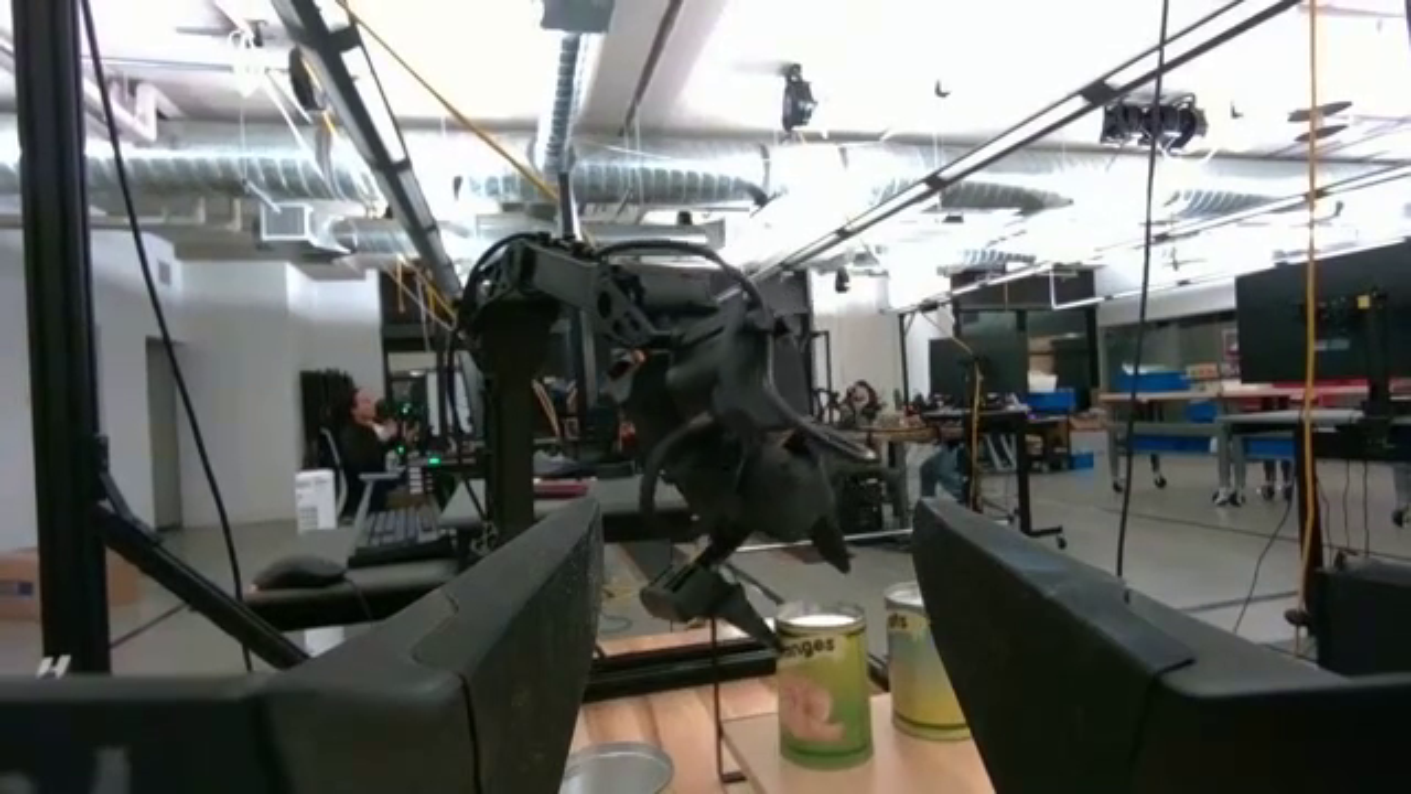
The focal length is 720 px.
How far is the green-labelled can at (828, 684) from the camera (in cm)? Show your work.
Physical span: about 6.4 cm
Edge pixels: (778, 687), (868, 683)
Apparent span = sqrt((868 - 778)^2 + (687 - 683)^2) = 90 px
Distance = focal length * physical span / apparent span = 720 * 6.4 / 90 = 51.2 cm
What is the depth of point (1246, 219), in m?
4.90
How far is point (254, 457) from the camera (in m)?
5.04
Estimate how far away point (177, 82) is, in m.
3.60
